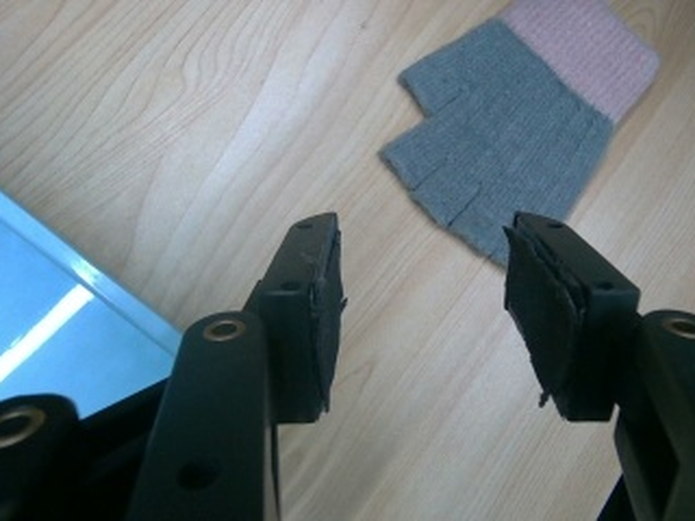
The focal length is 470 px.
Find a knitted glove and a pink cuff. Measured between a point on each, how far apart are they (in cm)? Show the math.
Knitted glove: pixel (526, 92), depth ~ 25.0 cm
Pink cuff: pixel (574, 31), depth ~ 26.7 cm
Offset across the image ~ 5.2 cm
Depth offset = 26.7 - 25.0 = 1.7 cm
Total distance = sqrt(offset across the image**2 + depth offset**2) = sqrt(5.2**2 + 1.7**2) = 5.5 cm
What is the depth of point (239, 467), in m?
0.05
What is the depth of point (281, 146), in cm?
22.5
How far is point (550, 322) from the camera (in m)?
0.09
